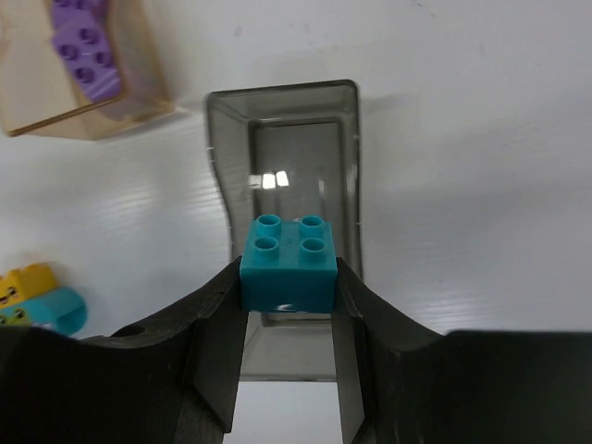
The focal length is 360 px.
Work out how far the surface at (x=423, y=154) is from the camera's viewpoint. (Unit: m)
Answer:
0.240
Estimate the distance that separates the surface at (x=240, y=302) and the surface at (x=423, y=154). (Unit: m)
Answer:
0.172
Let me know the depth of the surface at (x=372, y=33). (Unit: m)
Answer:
0.235
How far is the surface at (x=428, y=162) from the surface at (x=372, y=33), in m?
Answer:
0.092
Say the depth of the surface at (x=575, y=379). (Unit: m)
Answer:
0.031
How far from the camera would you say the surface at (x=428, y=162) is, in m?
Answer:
0.241
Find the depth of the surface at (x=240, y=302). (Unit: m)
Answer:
0.121
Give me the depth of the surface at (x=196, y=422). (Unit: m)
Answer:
0.077
